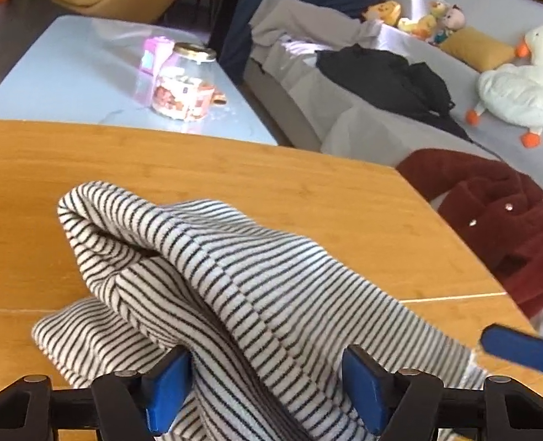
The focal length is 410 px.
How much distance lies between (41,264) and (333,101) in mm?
1417

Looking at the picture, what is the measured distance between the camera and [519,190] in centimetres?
91.9

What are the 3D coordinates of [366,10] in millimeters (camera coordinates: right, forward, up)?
(638, 2490, 1423)

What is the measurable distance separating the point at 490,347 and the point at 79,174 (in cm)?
34.1

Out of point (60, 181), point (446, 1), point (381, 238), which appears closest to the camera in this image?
point (60, 181)

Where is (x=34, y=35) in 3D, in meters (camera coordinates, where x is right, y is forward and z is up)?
(-1.742, 2.492, 1.419)

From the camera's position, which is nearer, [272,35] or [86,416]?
[86,416]

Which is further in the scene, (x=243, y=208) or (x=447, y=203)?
(x=447, y=203)

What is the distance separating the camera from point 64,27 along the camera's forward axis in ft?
4.044

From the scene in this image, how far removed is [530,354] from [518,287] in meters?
0.601

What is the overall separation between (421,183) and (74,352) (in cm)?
102.6

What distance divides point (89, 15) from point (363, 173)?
6.588 feet

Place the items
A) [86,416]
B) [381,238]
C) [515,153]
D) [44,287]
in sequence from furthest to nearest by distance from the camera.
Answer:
[515,153] → [381,238] → [44,287] → [86,416]

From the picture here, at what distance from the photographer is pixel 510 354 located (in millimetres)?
191

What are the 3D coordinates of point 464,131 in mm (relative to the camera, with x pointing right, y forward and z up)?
(791, 1545, 376)

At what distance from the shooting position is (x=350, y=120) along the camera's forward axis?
4.628 ft

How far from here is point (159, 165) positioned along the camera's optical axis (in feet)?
1.287

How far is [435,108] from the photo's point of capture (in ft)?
4.754

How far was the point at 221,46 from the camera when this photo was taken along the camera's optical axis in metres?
2.434

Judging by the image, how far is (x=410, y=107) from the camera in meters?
1.427

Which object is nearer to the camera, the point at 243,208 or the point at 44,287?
the point at 44,287

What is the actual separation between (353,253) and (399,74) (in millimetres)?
1323

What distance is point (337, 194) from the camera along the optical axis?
468mm
